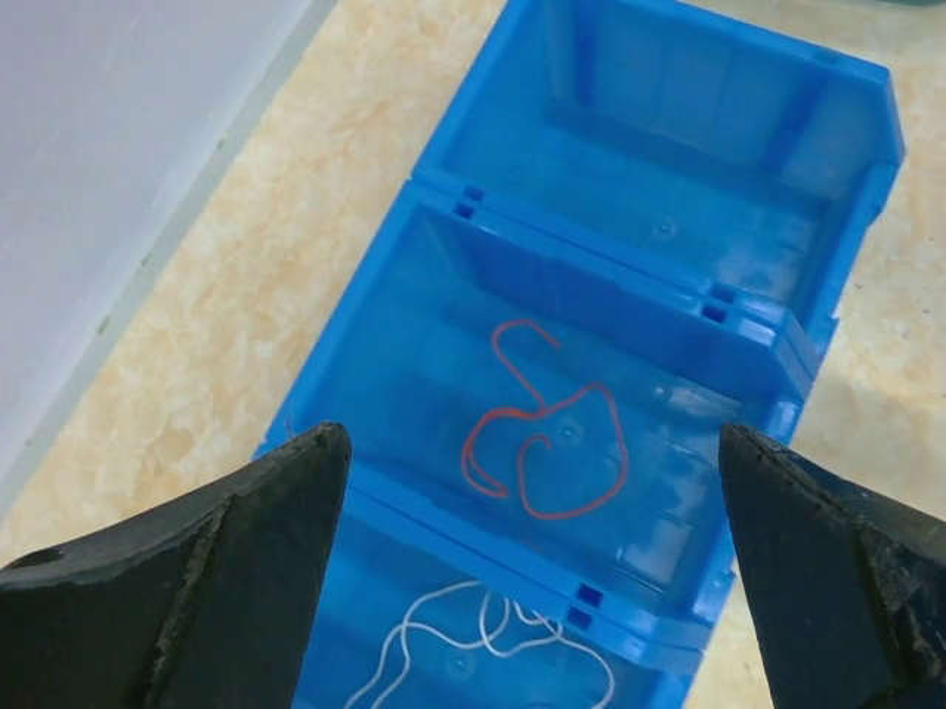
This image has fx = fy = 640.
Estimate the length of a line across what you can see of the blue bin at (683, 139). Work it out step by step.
True size ≈ 24.1 cm
Edge pixels: (482, 49), (871, 221)
Size in the image = √((871 - 482)² + (221 - 49)²) = 425 px
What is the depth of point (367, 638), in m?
0.387
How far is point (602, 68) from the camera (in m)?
0.406
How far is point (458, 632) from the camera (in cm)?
38.3
